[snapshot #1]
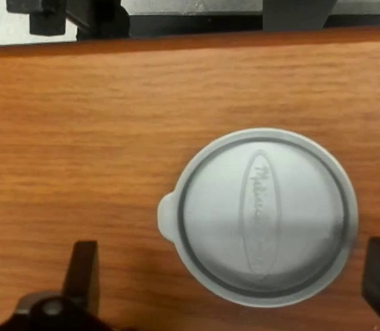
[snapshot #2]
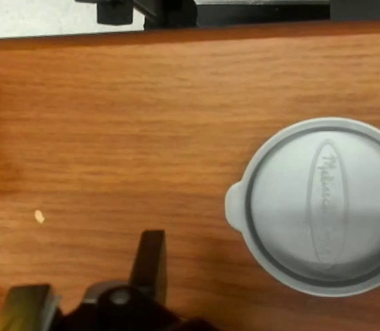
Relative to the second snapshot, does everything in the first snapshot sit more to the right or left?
Left.
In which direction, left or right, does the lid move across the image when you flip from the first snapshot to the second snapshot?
Right.
